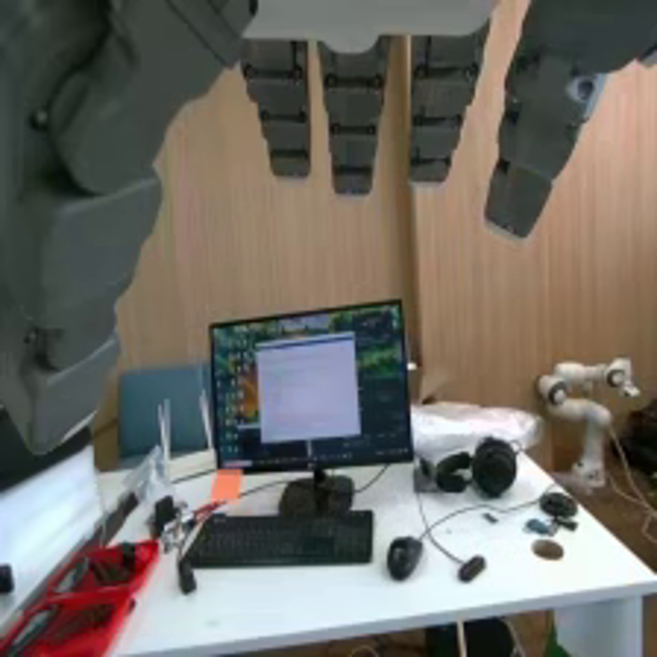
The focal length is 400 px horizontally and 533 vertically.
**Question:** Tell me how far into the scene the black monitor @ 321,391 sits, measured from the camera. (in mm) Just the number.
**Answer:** 1094

